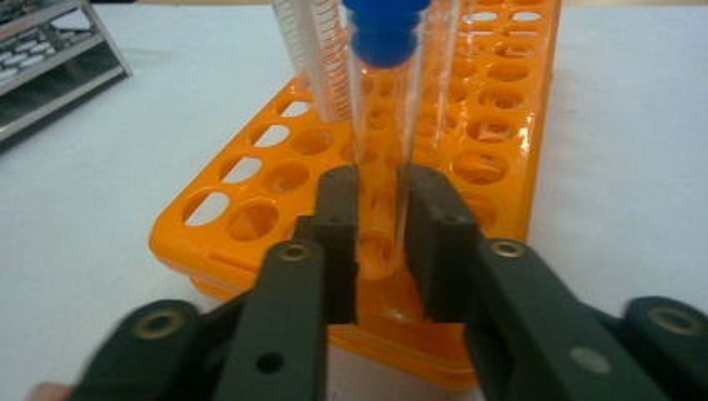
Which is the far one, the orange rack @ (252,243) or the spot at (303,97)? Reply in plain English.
Looking at the orange rack @ (252,243) and the spot at (303,97), the one further back is the spot at (303,97).
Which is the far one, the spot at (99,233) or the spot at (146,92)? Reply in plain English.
Looking at the spot at (99,233) and the spot at (146,92), the one further back is the spot at (146,92).
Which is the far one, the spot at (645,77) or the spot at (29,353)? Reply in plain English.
Looking at the spot at (645,77) and the spot at (29,353), the one further back is the spot at (645,77).
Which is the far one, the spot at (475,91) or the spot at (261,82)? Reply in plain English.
Looking at the spot at (475,91) and the spot at (261,82), the one further back is the spot at (261,82).
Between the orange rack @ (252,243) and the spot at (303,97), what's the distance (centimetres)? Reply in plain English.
Taking depth into account, the orange rack @ (252,243) and the spot at (303,97) are 9.0 cm apart.
